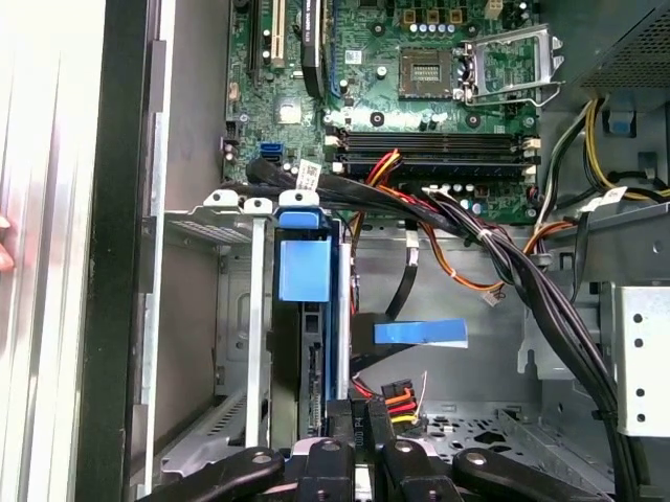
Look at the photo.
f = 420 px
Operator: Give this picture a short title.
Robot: Inside an Open Computer Case
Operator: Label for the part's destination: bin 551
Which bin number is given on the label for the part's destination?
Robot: Bin 551
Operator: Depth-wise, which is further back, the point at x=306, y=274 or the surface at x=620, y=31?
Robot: The surface at x=620, y=31 is further.
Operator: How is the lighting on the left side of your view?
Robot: It's very bright there, with the white area at the upper left washed out.
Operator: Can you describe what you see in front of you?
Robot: I'm looking down into an open metal computer case with a green circuit board at the top. Bundles of black cables with some red, yellow and orange wires run across the middle and down the right side, next to a drive bay with blue parts. My dark gripper is at the bottom edge, and something white and ribbed is on the far left.
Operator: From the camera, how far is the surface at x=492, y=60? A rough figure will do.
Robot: About 322 mm from the camera.
